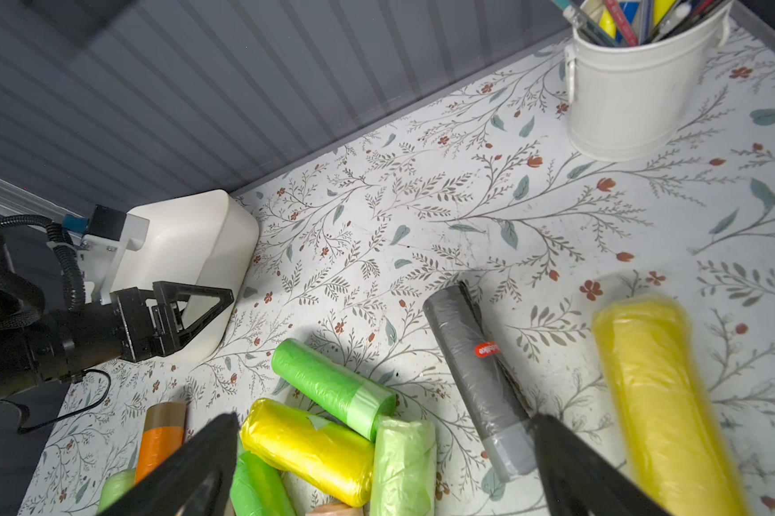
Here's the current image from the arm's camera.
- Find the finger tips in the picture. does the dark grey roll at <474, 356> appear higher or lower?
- higher
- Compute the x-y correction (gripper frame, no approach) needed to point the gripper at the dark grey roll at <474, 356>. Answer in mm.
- 70 millimeters right; 90 millimeters down
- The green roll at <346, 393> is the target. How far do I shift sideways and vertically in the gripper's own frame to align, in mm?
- 41 millimeters left; 146 millimeters down
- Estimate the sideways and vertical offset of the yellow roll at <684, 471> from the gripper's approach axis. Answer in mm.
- 169 millimeters right; 89 millimeters down
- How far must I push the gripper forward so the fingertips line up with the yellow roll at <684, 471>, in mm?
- 42 millimeters
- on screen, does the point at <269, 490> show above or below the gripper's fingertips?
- below
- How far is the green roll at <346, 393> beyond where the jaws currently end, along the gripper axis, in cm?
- 14.2 centimeters
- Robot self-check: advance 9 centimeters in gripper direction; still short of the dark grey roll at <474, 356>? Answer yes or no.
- yes
